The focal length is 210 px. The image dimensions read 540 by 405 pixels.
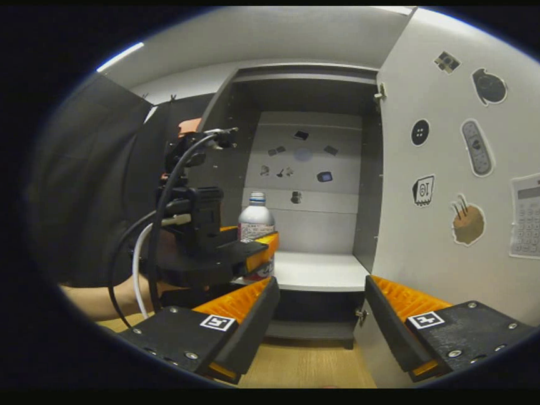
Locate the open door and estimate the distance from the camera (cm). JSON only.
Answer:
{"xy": [480, 179], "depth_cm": 7.9}

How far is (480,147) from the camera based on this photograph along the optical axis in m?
0.08

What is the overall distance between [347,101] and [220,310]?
65.8cm

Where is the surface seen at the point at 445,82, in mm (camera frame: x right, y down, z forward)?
(163, -143, 103)

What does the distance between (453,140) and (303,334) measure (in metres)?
0.59

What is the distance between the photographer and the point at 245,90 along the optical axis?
50.8 cm

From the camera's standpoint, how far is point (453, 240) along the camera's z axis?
0.362ft

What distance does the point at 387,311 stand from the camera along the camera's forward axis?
8.1 cm

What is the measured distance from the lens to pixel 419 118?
0.17 meters

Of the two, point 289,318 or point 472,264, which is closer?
point 472,264

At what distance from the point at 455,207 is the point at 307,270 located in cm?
39.9

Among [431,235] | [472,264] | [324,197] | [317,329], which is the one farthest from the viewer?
[324,197]

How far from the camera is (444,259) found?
0.12 m

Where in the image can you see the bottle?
(256, 216)

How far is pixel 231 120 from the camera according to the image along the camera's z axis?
0.49 m

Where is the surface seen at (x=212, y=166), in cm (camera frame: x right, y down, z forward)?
(-14.1, -9.5, 45.6)

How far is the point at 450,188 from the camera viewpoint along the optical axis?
12.1cm

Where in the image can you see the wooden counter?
(305, 366)

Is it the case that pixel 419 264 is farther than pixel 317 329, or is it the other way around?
pixel 317 329

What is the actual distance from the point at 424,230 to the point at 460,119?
139 mm
